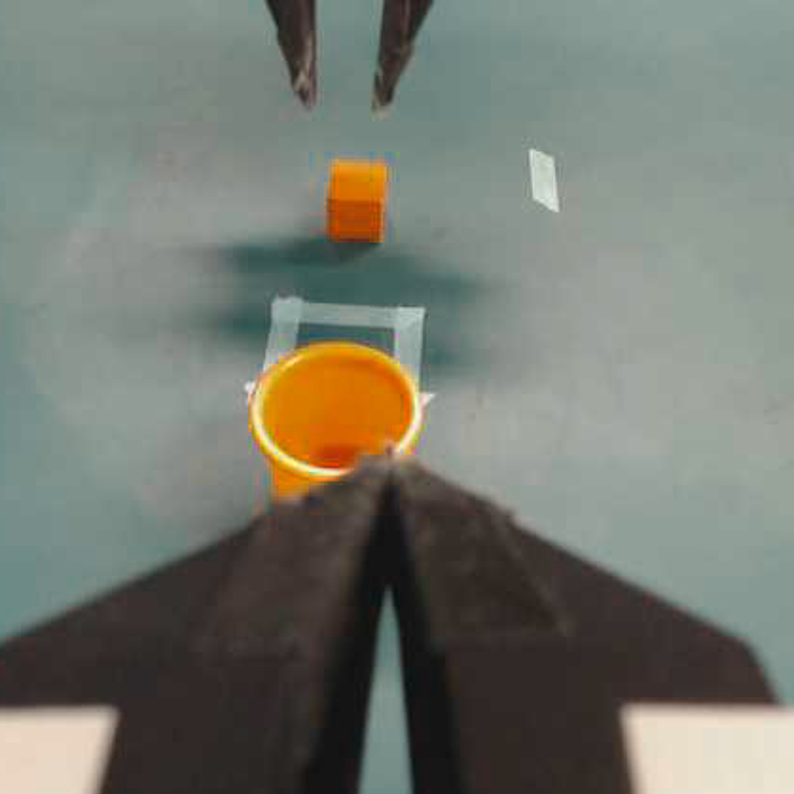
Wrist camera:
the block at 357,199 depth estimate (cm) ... 56
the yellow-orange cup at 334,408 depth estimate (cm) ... 46
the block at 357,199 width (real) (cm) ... 3
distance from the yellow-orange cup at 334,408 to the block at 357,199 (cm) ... 15
